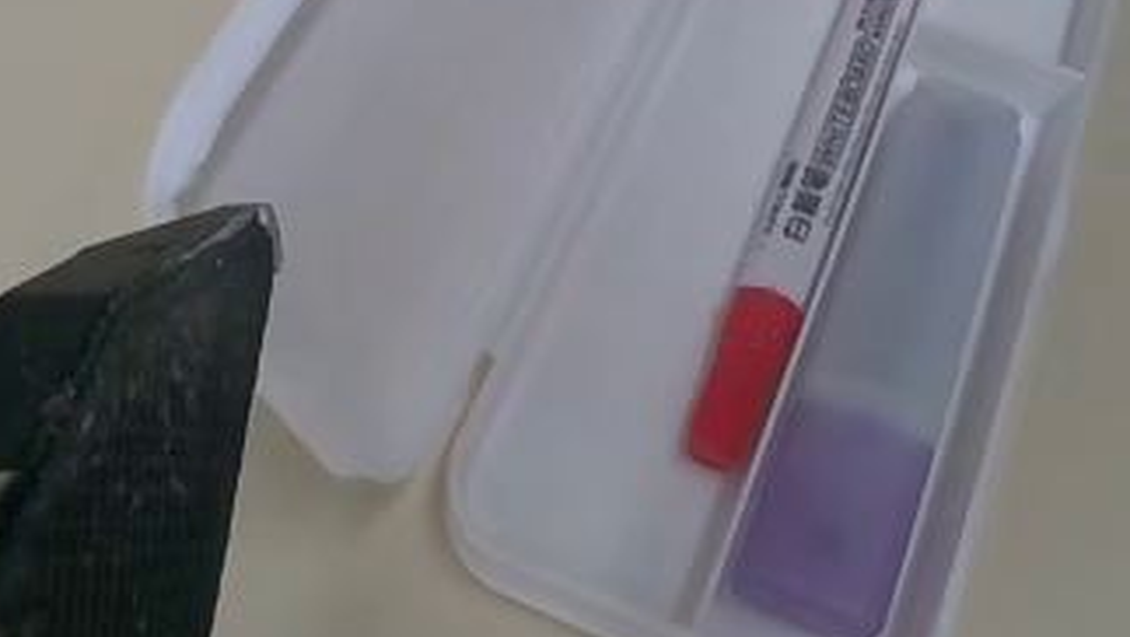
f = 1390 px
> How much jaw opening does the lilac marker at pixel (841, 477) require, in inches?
1.1
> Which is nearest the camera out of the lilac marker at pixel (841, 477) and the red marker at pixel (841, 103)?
lilac marker
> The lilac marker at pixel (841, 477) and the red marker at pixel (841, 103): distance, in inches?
3.0
